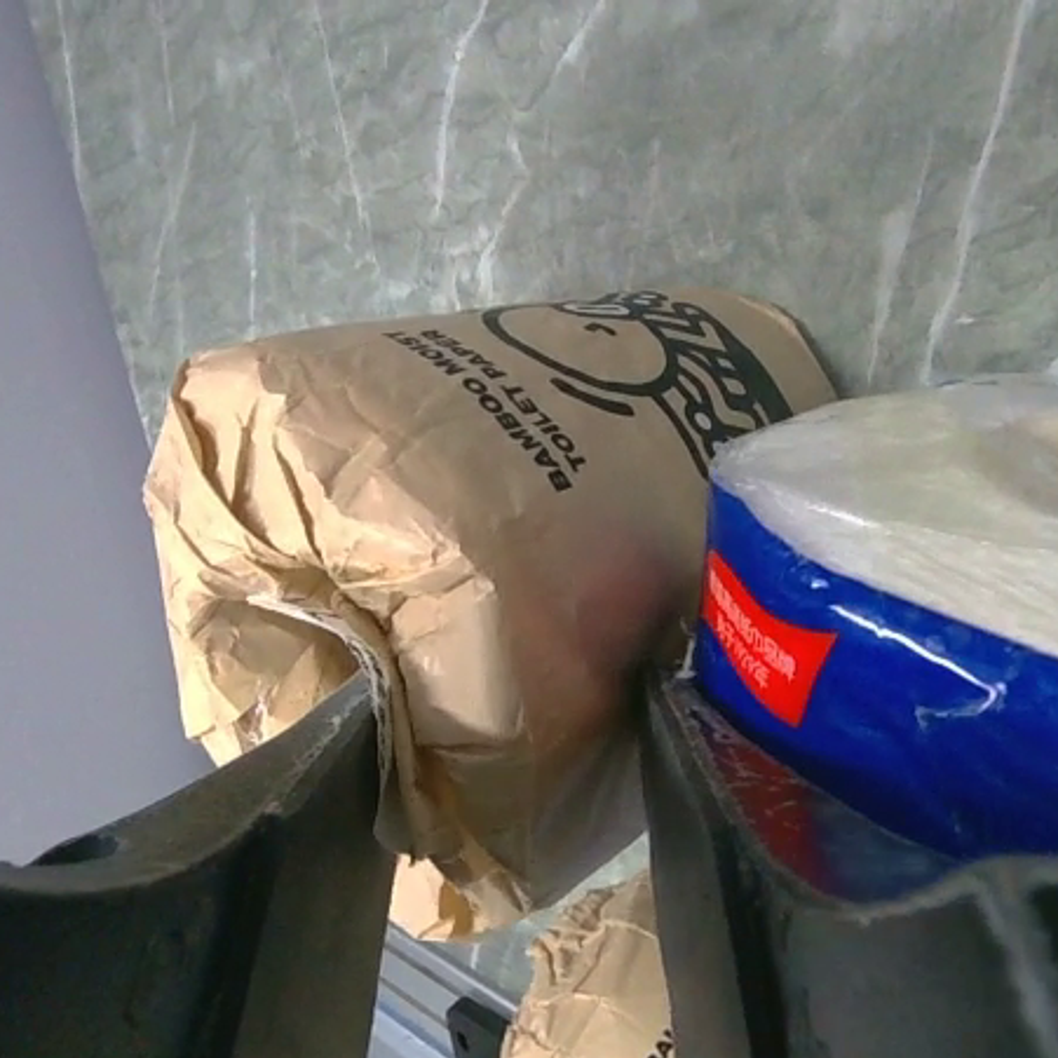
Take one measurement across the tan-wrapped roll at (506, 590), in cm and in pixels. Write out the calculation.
True size ≈ 9.2 cm
Edges: (474, 310), (543, 904)
Size in pixels = √((543 − 474)² + (904 − 310)²) = 598 px
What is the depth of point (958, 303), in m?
0.175
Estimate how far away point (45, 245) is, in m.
0.400
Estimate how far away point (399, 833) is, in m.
0.125
